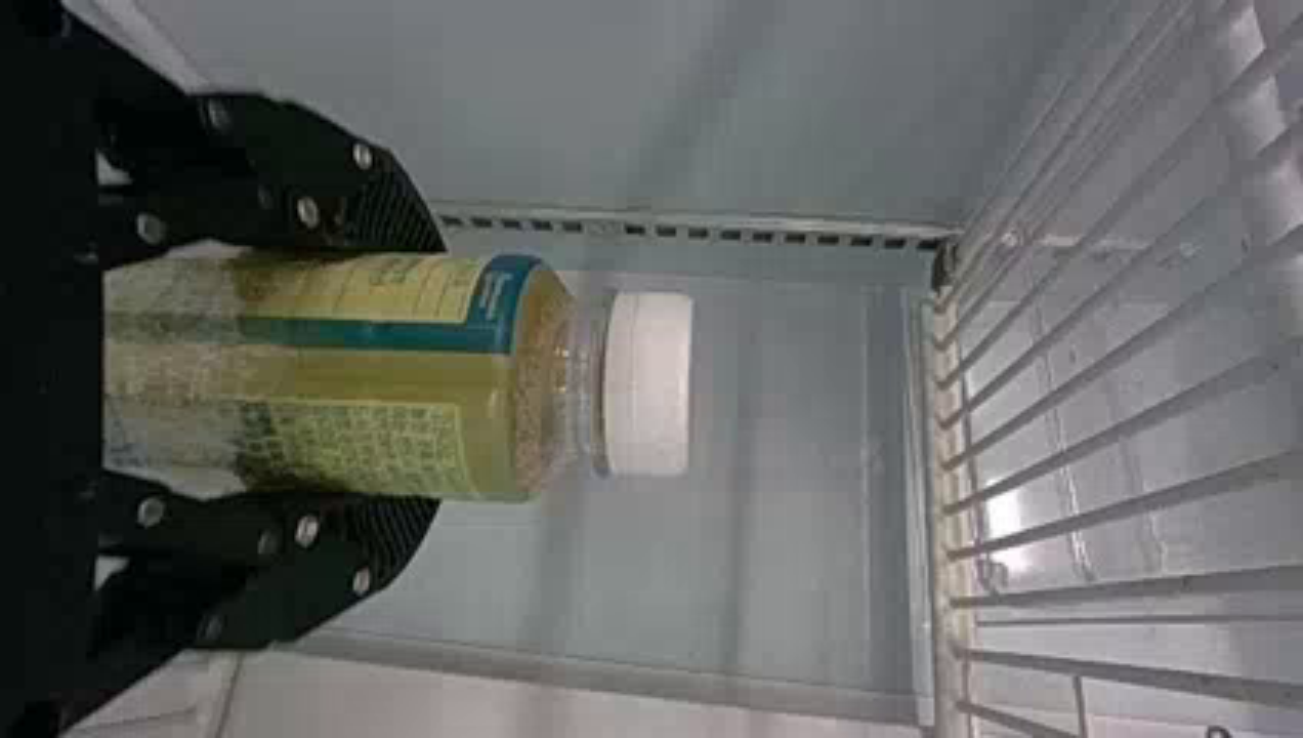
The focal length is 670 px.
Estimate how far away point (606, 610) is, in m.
0.279
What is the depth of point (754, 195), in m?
0.271
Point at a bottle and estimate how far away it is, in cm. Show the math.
Position in the image: (382, 373)
Edges: (397, 256), (397, 493)
Span in the image = 493 - 256 = 237 px
Physical span: about 5.2 cm
Distance = focal length * physical span / span in the image = 670 * 5.2 / 237 = 14.7 cm
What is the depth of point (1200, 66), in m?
0.136
